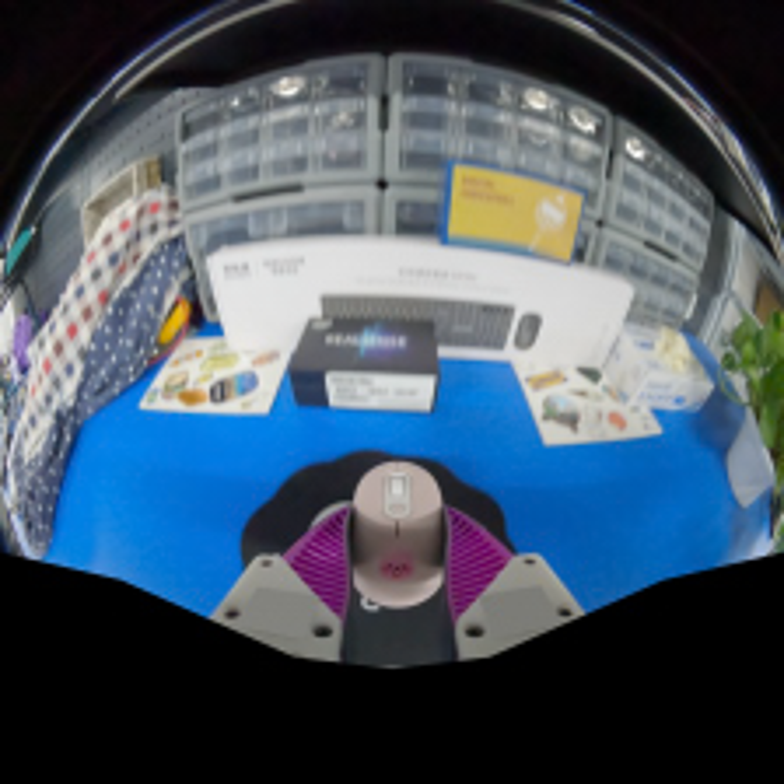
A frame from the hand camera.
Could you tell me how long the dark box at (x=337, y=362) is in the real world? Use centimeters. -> 14.1 cm.
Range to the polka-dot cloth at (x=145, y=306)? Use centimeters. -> 30.6 cm.
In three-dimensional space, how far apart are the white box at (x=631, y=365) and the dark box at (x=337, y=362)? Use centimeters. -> 37.3 cm.
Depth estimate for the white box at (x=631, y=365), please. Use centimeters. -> 31.4 cm.
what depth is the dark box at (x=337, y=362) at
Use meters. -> 0.293 m.
